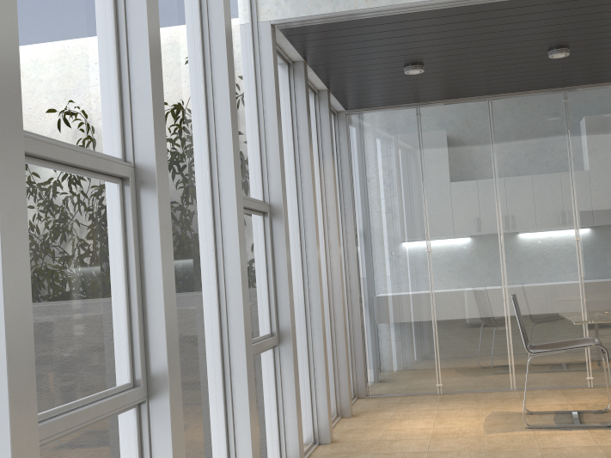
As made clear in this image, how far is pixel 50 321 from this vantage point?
85.6 inches

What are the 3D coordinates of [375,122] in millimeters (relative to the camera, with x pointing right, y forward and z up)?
(666, 7176, 1006)

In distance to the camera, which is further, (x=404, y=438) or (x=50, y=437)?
(x=404, y=438)

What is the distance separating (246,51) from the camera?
4.40m

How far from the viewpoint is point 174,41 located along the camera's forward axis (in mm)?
3301

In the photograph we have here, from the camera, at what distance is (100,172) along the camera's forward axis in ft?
8.23

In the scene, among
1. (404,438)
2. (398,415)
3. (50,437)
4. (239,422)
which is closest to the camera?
(50,437)

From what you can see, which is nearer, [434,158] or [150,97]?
[150,97]

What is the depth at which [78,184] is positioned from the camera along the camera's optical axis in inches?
94.2

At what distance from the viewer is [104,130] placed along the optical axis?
259 cm

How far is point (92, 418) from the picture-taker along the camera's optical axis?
2286 millimetres

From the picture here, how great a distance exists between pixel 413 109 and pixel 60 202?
5.20 meters

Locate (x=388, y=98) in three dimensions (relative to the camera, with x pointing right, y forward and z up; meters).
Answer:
(0.74, 6.77, 1.16)

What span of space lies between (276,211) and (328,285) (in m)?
1.88

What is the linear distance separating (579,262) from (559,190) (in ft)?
2.21

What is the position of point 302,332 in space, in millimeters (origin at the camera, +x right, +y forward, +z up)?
(-16, 5237, -714)

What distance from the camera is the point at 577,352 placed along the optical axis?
21.9 feet

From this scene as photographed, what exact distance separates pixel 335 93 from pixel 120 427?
440 cm

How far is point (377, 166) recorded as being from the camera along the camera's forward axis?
7.16m

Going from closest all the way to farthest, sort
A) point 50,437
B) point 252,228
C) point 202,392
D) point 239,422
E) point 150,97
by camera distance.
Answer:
point 50,437, point 150,97, point 202,392, point 239,422, point 252,228

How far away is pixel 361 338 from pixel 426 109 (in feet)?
7.30

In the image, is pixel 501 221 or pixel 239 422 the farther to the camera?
pixel 501 221

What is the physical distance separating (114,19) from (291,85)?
9.14ft
